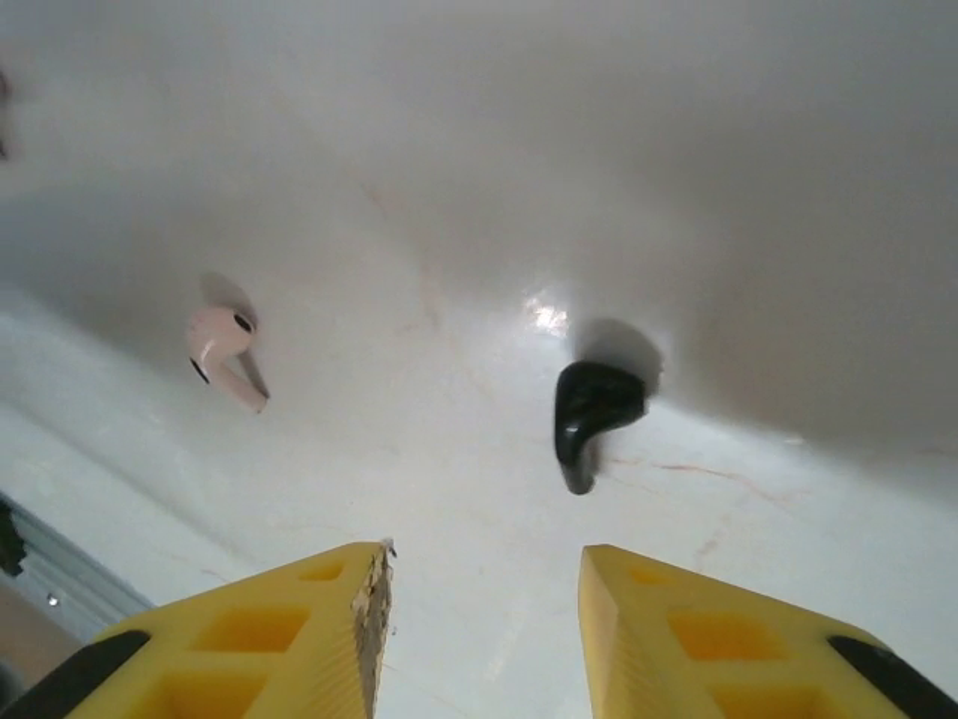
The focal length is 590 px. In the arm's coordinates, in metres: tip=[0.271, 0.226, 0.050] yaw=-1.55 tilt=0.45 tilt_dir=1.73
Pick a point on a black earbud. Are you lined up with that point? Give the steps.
Black earbud: pixel (595, 420)
Spot straight below the gripper: (549, 461)
Offset right in the image ≈ 0.008 m
Offset up in the image ≈ 0.014 m
Image right, in the arm's axes = (cos(yaw), sin(yaw)) = (cos(-1.55), sin(-1.55)) = (0.021, -1.000)
Image up, in the arm's axes = (-sin(yaw), cos(yaw)) = (1.000, 0.021)
Move = offset right × image right + offset up × image up = 0.008 × (0.021, -1.000) + 0.014 × (1.000, 0.021) = (0.014, -0.008) m
Goal = tip + move = (0.271, 0.226) + (0.014, -0.008) = (0.285, 0.218) m
Length of the move = √(0.014² + (-0.008)²) = 0.016 m
Lined up (within 0.02 m)? 0.016 < 0.02, so yes
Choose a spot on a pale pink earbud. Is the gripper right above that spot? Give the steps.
Pale pink earbud: pixel (217, 333)
Spot straight below the gripper: (549, 461)
Offset right in the image ≈ -0.088 m
Offset up in the image ≈ 0.008 m
Image right, in the arm's axes = (cos(yaw), sin(yaw)) = (cos(-1.55), sin(-1.55)) = (0.021, -1.000)
Image up, in the arm's axes = (-sin(yaw), cos(yaw)) = (1.000, 0.021)
Move = offset right × image right + offset up × image up = -0.088 × (0.021, -1.000) + 0.008 × (1.000, 0.021) = (0.006, 0.088) m
Goal = tip + move = (0.271, 0.226) + (0.006, 0.088) = (0.277, 0.314) m
Length of the move = √(0.006² + 0.088²) = 0.088 m
Lined up (within 0.02 m)? 0.088 ≥ 0.02, so no
